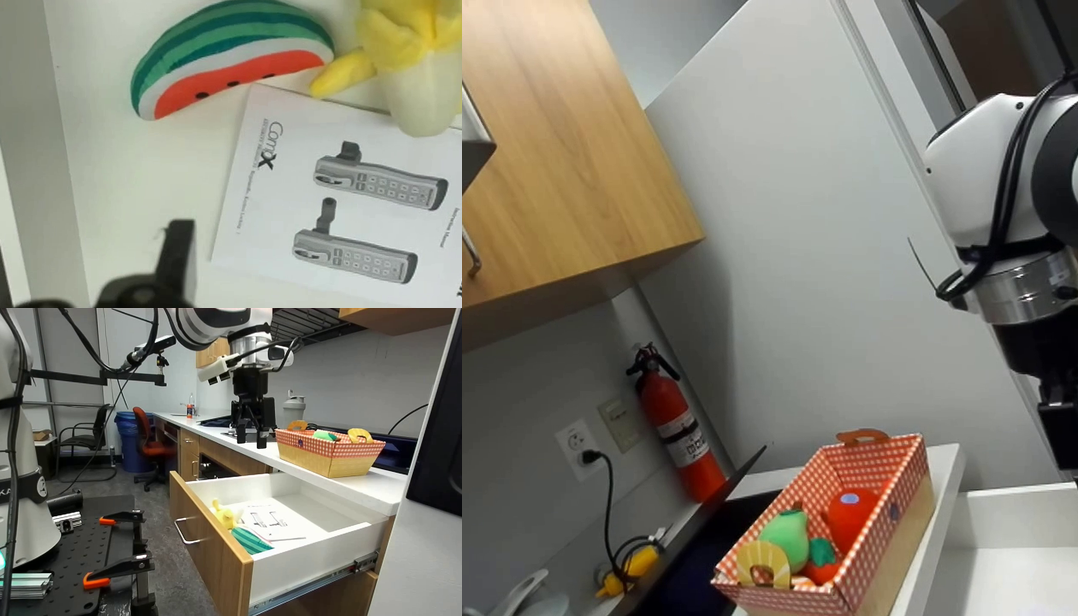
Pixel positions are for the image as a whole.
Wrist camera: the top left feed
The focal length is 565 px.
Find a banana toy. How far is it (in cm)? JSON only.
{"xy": [410, 27], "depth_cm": 31.8}
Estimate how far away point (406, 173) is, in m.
0.407
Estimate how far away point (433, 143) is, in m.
0.397
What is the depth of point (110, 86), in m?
0.398
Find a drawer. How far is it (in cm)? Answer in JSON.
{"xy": [141, 195], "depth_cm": 43.2}
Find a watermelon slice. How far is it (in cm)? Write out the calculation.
Pixel: (235, 53)
Endpoints: (131, 79), (317, 18)
Size in the image = sqrt((317 - 131)**2 + (79 - 18)**2) = 196 px
True size ~ 12.1 cm
Distance = focal length * true size / size in the image = 565 * 12.1 / 196 = 34.9 cm
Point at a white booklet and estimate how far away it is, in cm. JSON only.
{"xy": [380, 204], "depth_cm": 41.8}
